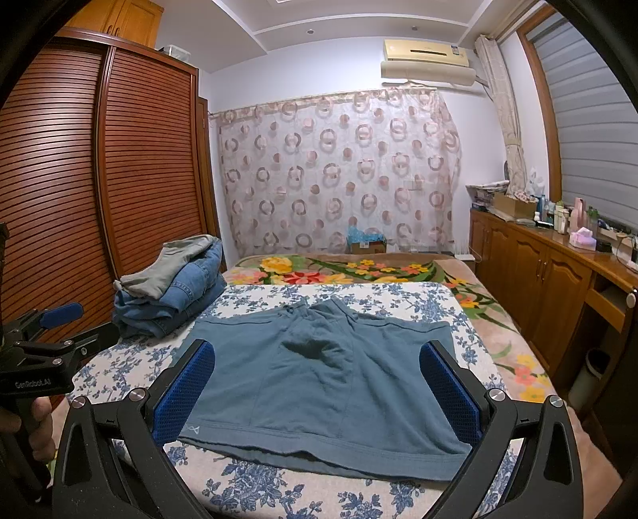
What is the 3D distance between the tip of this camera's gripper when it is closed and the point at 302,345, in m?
0.106

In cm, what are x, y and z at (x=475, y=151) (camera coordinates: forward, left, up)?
(166.9, -140.8, 107.7)

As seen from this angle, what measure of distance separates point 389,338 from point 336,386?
0.082 m

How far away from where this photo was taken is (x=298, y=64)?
169.9 centimetres

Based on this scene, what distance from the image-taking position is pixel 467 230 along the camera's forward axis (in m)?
1.906

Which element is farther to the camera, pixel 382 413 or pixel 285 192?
pixel 285 192

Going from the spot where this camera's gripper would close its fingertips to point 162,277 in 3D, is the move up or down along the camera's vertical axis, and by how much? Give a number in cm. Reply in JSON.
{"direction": "up", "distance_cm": 3.1}

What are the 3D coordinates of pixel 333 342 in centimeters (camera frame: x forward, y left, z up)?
(22.6, -1.6, -6.6)

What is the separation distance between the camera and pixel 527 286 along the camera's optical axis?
1.101m

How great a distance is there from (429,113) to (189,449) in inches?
94.15

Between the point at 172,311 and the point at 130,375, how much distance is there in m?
0.096

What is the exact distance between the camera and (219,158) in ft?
7.036

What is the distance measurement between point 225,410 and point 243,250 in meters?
2.365

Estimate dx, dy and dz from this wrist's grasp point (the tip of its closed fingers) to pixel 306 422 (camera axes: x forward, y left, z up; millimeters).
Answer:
(19, 8, -67)

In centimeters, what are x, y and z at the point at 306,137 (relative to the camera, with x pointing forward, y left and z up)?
(195.0, 9.2, 118.4)

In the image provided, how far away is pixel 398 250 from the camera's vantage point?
82.32 inches

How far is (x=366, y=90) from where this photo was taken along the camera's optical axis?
169.8 centimetres

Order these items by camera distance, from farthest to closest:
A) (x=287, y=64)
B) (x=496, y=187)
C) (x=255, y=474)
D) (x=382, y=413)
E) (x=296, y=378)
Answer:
(x=287, y=64) > (x=496, y=187) > (x=296, y=378) > (x=382, y=413) > (x=255, y=474)

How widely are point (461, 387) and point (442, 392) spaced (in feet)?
0.047

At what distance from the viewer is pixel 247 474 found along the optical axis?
0.111 meters

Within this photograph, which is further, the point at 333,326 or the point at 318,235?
the point at 318,235

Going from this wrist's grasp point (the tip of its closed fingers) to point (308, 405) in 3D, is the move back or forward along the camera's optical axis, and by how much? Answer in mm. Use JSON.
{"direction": "forward", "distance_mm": 35}

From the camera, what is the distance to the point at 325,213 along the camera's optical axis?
7.015ft

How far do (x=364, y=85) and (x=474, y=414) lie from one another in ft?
7.775

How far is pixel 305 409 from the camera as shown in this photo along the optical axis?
6.29 inches

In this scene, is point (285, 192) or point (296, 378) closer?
point (296, 378)

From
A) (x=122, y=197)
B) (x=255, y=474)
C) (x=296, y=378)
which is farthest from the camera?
(x=122, y=197)
